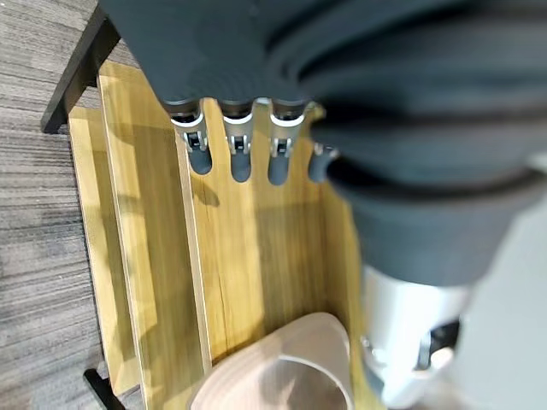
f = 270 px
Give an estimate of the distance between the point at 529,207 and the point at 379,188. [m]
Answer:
Just about 0.03 meters.
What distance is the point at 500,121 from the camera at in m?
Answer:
About 0.04 meters.
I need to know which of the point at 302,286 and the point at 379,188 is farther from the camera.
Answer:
The point at 302,286 is farther.
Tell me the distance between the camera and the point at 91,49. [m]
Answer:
0.28 meters, roughly.
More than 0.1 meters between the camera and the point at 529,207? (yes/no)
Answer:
No.
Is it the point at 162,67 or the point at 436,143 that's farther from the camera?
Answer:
The point at 162,67 is further.
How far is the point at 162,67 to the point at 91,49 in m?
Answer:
It's about 0.30 meters.
